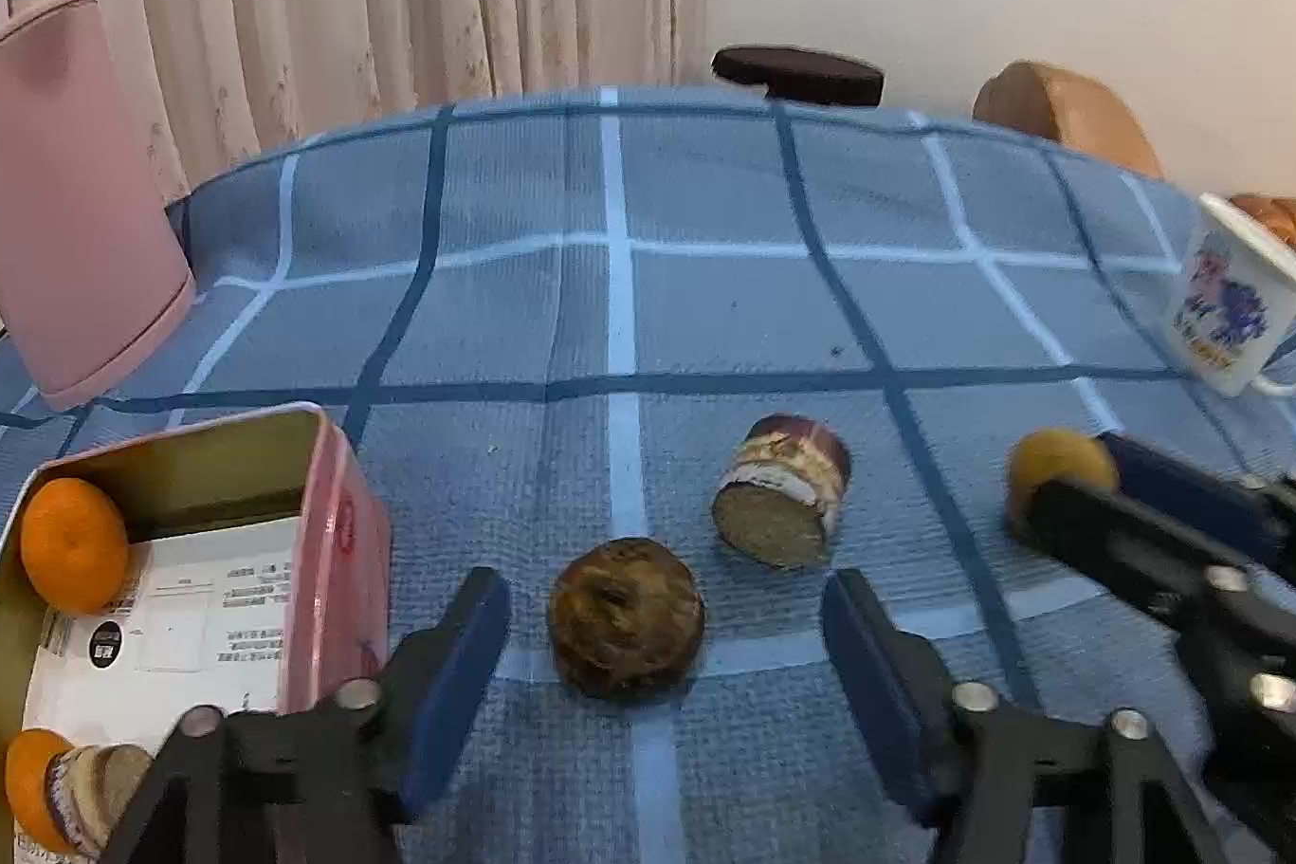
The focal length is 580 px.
Someone faces the lens and wants the dark brown mottled round fruit at pixel (626, 605). Starting from the small yellow-brown fruit at pixel (1052, 451), which way should they reach, their left or right? Answer: right
Which of the image's two halves, left or right, should you print if you want the small yellow-brown fruit at pixel (1052, 451) in the print? Answer: right
